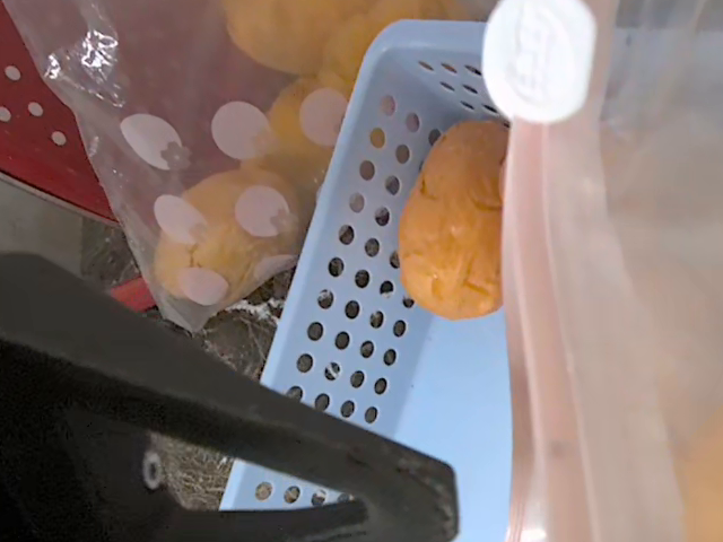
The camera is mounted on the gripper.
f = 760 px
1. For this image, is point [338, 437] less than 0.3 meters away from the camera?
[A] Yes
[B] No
A
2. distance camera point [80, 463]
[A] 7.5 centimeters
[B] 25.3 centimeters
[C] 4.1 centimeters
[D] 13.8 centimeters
D
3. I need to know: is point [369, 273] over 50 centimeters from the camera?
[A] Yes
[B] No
B
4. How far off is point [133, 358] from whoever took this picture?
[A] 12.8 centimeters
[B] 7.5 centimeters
A
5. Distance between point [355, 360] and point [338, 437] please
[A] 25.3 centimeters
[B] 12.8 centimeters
A
